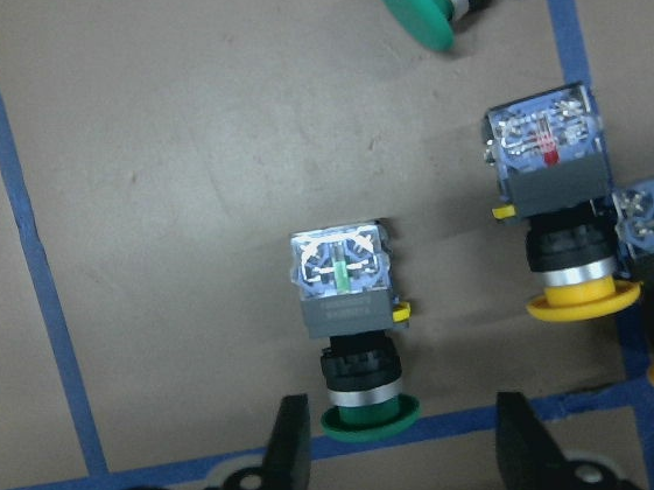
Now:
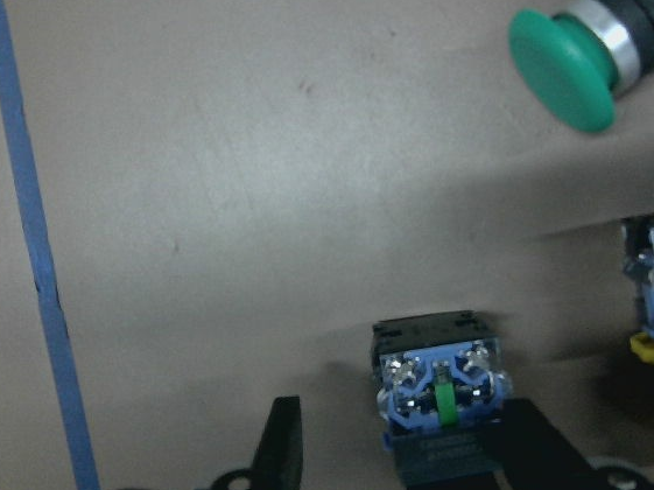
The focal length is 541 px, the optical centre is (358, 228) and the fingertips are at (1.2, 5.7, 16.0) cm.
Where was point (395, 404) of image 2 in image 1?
[303, 275]
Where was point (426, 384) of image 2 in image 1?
[325, 260]
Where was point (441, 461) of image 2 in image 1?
[337, 320]
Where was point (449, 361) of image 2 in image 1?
[342, 242]
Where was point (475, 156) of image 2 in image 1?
[366, 82]
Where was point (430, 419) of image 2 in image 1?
[329, 287]
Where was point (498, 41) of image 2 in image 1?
out of view
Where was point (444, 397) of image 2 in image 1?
[339, 270]
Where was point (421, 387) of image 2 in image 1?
[322, 263]
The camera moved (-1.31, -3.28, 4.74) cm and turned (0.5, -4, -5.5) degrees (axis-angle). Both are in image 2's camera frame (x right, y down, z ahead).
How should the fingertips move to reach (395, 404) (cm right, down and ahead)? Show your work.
Same point in image 1: (303, 275)
Lens distortion: small
With the camera's turn undone = (303, 275) rotated by (-0.5, 4, 5.5) degrees = (336, 276)
Parallax in y = 276 - 404 = -128 px
Pixels from centre = 276 - 228 = 48 px
Depth = (focal length * move down - pixels from centre * move ahead) / parallax = (541 * (-3.28) - 48 * 4.74) / (-128) = (-1774.48 - 227.52) / (-128) = -2002 / (-128) = 15.6 cm
Right of the camera = (x - centre x) * depth / focal length = (395 - 358) * 15.6 / 541 = 1.1 cm
Down from the camera = (y - centre y) * depth / focal length = (404 - 228) * 15.6 / 541 = 5.1 cm
From the fingertips = (right, down, depth) - fingertips = (1.1, 5.1, 15.6) - (1.2, 5.7, 16.0) = (-0.1, -0.6, -0.4) cm
If I closed now, would that point be between the fingertips? yes
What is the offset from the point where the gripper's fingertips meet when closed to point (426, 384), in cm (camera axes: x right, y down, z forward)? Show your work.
Same point in image 1: (325, 260)
Lens distortion: small
With the camera's turn undone = (325, 260) rotated by (-0.5, 4, 5.5) degrees = (360, 263)
Parallax in y = 263 - 384 = -121 px
Pixels from centre = 263 - 228 = 35 px
Depth = (focal length * move down - pixels from centre * move ahead) / parallax = (541 * (-3.28) - 35 * 4.74) / (-121) = (-1774.48 - 165.9) / (-121) = -1940.38 / (-121) = 16.0 cm
Right of the camera = (x - centre x) * depth / focal length = (426 - 358) * 16.0 / 541 = 2.0 cm
Down from the camera = (y - centre y) * depth / focal length = (384 - 228) * 16.0 / 541 = 4.6 cm
From the fingertips = (right, down, depth) - fingertips = (2.0, 4.6, 16.0) - (1.2, 5.7, 16.0) = (0.8, -1.1, 0.0) cm
If I closed now, would that point be between the fingertips? maybe
